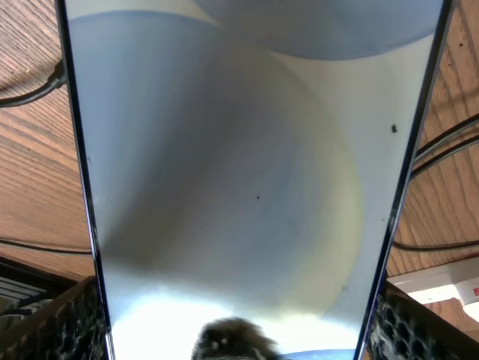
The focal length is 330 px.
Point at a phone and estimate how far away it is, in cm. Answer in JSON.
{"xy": [248, 100], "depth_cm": 6.9}
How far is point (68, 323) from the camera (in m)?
0.071
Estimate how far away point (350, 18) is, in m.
0.062
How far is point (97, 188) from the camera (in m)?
0.077
